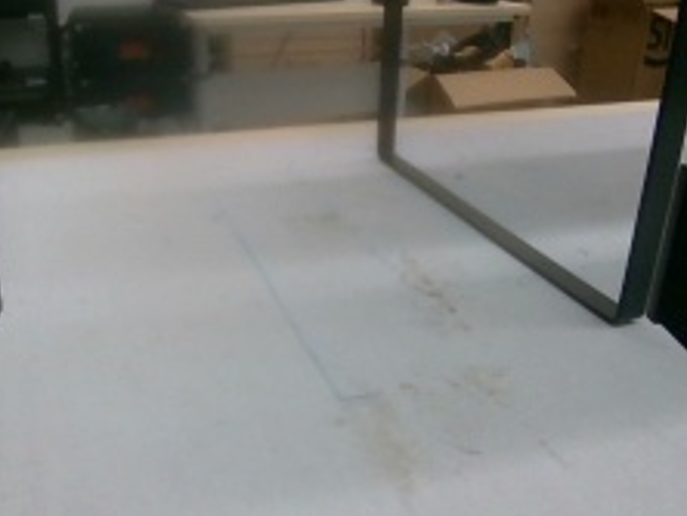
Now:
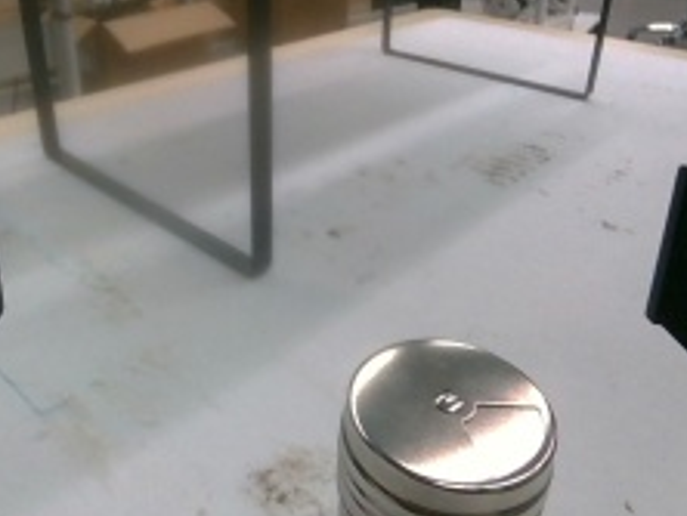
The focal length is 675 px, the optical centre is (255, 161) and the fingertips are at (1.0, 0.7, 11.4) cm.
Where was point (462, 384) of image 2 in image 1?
out of view
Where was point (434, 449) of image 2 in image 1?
out of view
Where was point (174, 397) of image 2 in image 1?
[503, 429]
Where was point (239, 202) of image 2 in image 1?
[607, 241]
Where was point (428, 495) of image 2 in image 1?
out of view
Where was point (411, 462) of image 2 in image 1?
out of view
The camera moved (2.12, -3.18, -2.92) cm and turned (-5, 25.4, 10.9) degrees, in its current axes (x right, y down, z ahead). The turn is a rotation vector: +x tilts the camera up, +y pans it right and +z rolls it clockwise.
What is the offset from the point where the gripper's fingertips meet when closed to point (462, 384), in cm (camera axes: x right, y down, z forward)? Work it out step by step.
In image 1: out of view, so can't triangulate
Estimated depth ≈ 14.0 cm
Right of the camera = (x - centre x) × depth / focal length = (462 - 255) × 14.0 / 675 = 4.3 cm
Down from the camera = (y - centre y) × depth / focal length = (384 - 161) × 14.0 / 675 = 4.6 cm
From the fingertips = (right, down, depth) - fingertips = (4.3, 4.6, 14.0) - (1.0, 0.7, 11.4) = (3.3, 3.9, 2.6) cm
Between the fingers? no
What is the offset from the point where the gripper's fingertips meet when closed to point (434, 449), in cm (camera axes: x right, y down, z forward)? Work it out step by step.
In image 1: out of view, so can't triangulate
Estimated depth ≈ 12.4 cm
Right of the camera = (x - centre x) × depth / focal length = (434 - 255) × 12.4 / 675 = 3.3 cm
Down from the camera = (y - centre y) × depth / focal length = (449 - 161) × 12.4 / 675 = 5.3 cm
From the fingertips = (right, down, depth) - fingertips = (3.3, 5.3, 12.4) - (1.0, 0.7, 11.4) = (2.3, 4.6, 1.0) cm
Between the fingers? no
